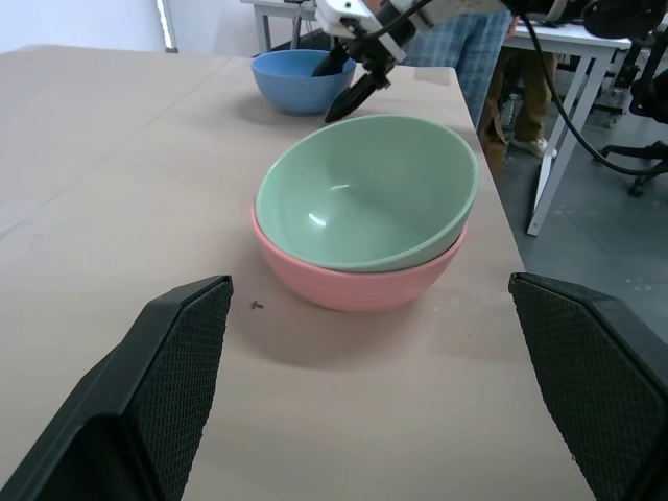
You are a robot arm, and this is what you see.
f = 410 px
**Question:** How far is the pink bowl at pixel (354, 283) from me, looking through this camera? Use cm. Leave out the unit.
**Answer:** 21.7

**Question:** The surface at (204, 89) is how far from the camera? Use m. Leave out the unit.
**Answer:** 0.622

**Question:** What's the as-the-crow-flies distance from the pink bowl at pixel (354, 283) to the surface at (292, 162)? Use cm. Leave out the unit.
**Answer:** 11.9

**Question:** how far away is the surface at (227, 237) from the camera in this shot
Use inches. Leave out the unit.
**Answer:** 12.9

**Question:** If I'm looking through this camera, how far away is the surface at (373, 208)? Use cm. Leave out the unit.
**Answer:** 31.3

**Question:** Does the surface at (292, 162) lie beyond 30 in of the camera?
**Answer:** No.

